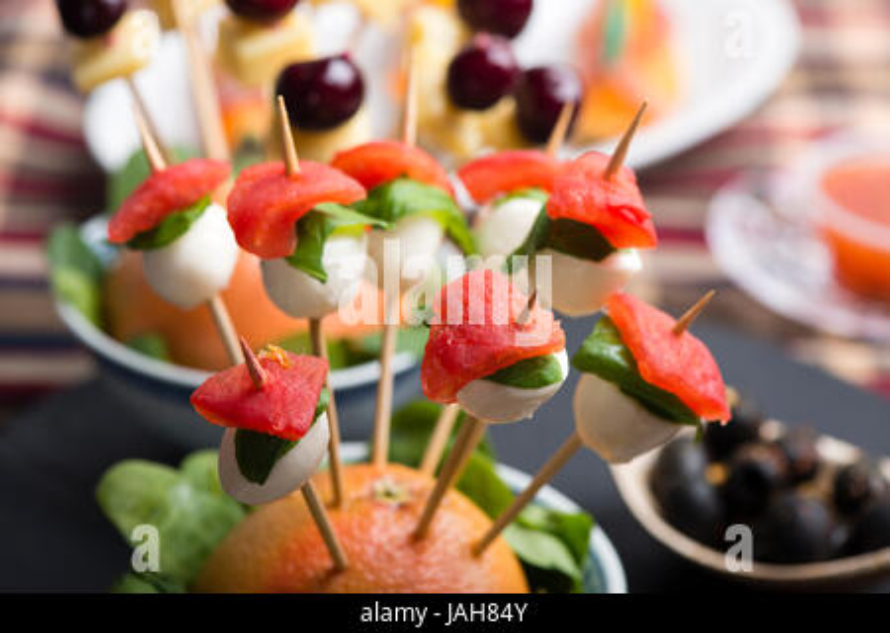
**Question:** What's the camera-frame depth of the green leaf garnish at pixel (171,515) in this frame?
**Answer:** 44.2cm.

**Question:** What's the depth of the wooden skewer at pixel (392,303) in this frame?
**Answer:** 39.9cm.

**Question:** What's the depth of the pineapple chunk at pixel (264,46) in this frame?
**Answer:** 50.0cm.

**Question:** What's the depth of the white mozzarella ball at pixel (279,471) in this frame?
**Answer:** 34.8cm.

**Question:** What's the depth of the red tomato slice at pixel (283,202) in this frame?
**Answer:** 35.6cm.

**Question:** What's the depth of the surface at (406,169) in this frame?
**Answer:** 38.7cm.

